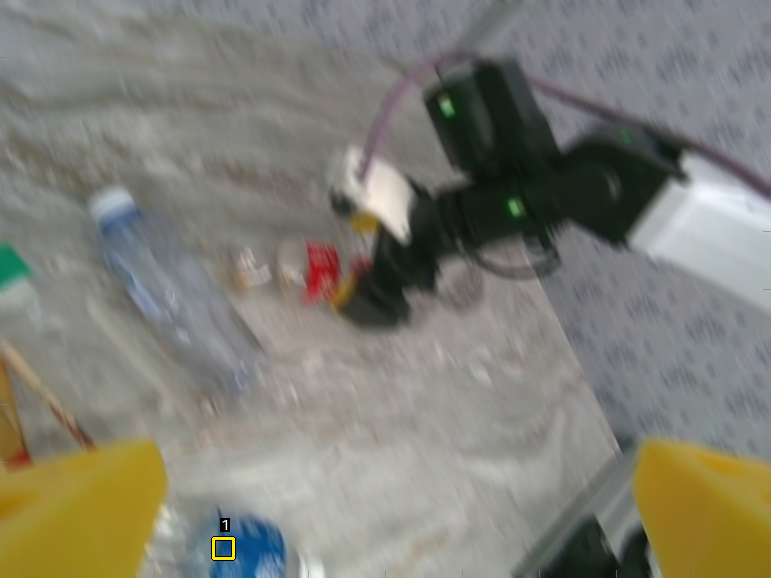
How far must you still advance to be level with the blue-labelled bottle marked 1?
roughly 12.6 cm
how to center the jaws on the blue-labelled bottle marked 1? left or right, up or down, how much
left 10.8 cm / down 20.2 cm
